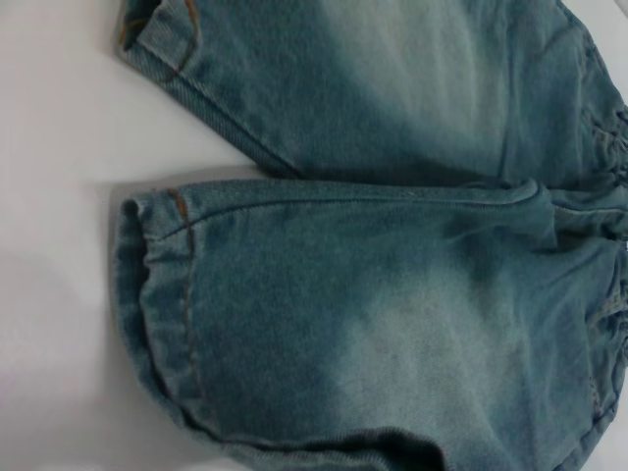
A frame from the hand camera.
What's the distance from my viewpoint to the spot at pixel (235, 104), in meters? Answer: roughly 0.217 meters
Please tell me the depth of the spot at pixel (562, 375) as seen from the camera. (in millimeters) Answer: roughly 416 millimeters
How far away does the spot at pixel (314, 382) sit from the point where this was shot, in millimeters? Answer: roughly 238 millimeters
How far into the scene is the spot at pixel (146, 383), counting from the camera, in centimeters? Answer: roughly 18.5 centimeters
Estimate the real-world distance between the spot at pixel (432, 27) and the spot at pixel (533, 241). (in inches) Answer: roughly 5.5 inches
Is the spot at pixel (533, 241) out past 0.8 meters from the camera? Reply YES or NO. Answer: NO
